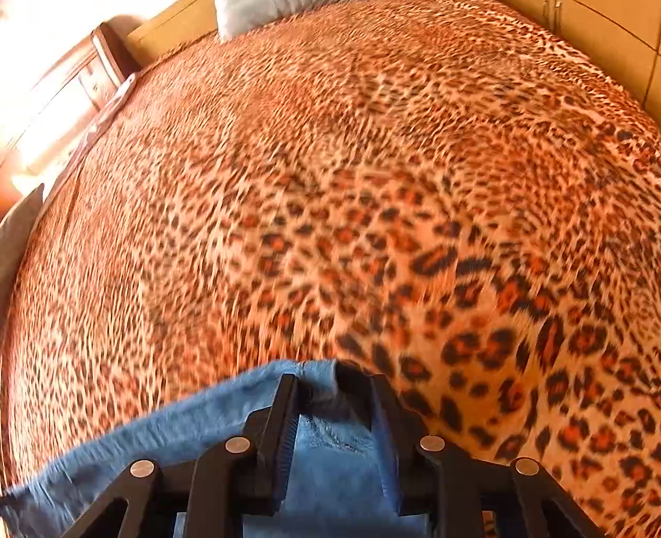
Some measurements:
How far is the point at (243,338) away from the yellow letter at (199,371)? I can't find the yellow letter in this picture.
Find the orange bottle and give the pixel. No orange bottle in view, so I can't say.
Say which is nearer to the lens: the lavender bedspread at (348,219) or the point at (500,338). I don't see the lavender bedspread anywhere in the frame.
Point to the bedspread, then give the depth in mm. (373,176), 252 millimeters
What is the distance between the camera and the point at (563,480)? 111 millimeters.
